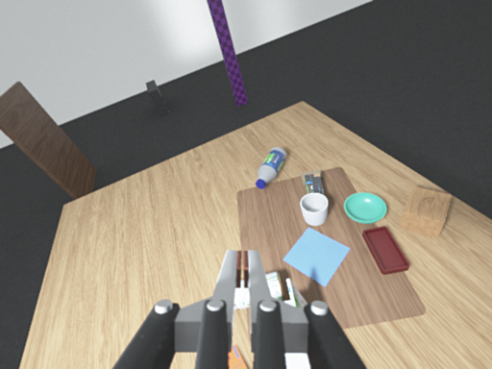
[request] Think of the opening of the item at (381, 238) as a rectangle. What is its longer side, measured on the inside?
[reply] 93 millimetres.
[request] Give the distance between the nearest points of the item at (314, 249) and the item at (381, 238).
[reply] 37 millimetres.
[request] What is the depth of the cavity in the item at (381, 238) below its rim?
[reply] 11 millimetres.
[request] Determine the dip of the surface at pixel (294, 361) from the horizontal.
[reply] 0 degrees.
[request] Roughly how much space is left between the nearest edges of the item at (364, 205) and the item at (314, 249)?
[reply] 64 millimetres.
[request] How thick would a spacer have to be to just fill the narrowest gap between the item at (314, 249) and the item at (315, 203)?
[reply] 10 millimetres.
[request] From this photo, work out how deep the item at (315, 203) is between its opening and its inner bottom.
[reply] 52 millimetres.
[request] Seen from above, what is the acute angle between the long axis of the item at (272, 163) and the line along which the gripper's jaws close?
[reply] 63 degrees.
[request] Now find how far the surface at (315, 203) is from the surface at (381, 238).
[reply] 167 millimetres.
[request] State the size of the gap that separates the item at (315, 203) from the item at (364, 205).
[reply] 39 millimetres.
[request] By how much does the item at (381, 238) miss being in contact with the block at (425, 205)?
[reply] 30 millimetres.
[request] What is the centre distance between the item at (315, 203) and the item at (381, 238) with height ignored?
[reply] 168 millimetres.
